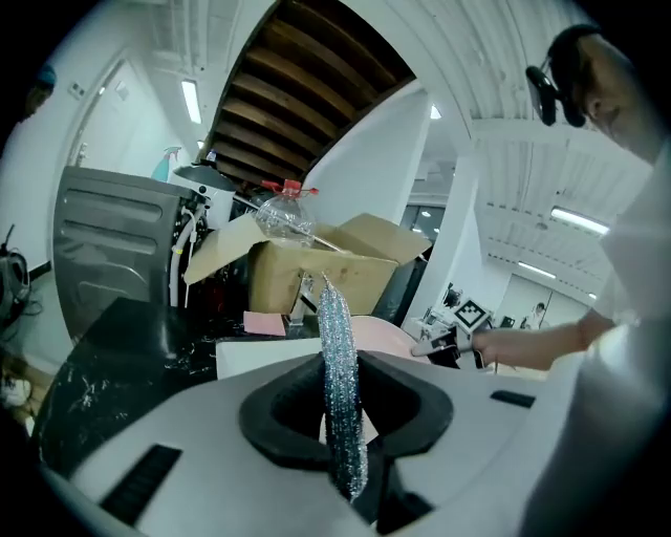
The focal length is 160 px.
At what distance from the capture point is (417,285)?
1621mm

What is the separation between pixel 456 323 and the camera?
0.936ft

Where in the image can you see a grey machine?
[110, 242]

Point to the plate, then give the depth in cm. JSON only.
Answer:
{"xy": [379, 337], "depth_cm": 36.2}

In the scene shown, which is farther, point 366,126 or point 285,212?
point 366,126

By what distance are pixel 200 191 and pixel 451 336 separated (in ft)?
4.675

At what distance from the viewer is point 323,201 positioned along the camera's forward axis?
65.67 inches

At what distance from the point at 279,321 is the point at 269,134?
198.3cm

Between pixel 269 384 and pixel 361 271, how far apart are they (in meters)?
0.544

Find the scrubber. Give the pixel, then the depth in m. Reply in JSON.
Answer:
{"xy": [341, 377], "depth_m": 0.083}

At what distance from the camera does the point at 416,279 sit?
1622 mm

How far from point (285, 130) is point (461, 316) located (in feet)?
6.833

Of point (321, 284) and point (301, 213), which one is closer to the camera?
point (321, 284)

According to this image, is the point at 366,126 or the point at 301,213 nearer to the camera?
the point at 301,213

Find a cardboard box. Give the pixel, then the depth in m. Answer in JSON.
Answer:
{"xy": [314, 266], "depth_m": 0.483}

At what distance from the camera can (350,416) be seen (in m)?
0.074

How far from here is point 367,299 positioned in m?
0.694

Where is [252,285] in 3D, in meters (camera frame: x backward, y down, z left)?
(-0.502, 0.049, 0.297)

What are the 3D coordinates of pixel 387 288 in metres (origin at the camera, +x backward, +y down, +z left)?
(-1.224, 0.140, -0.390)

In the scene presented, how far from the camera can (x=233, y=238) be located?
1.454 ft

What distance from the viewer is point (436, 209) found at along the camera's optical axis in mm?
4838
